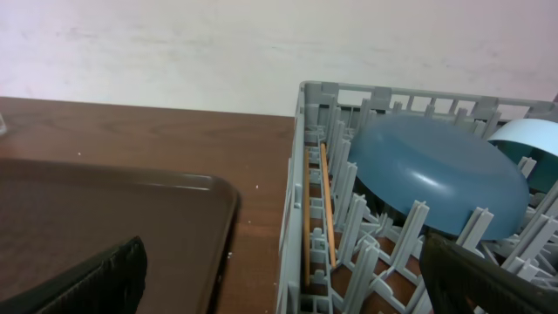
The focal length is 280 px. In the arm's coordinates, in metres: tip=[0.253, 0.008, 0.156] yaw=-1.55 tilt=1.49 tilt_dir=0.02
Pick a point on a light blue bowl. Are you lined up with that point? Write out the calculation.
Light blue bowl: pixel (423, 160)
Where the gripper would land, going straight down: below the image
Offset right in the image ~ 0.145 m
Offset up in the image ~ 0.175 m
Image right, in the arm's axes = (cos(yaw), sin(yaw)) = (cos(-1.55), sin(-1.55)) = (0.021, -1.000)
Image up, in the arm's axes = (-sin(yaw), cos(yaw)) = (1.000, 0.021)
Move = offset right * image right + offset up * image up = 0.145 * (0.021, -1.000) + 0.175 * (1.000, 0.021) = (0.178, -0.141) m
Goal = tip + move = (0.253, 0.008) + (0.178, -0.141) = (0.431, -0.133) m
Length of the move = sqrt(0.178**2 + (-0.141)**2) = 0.227 m
Lined up (within 0.02 m)? 0.227 >= 0.02, so no
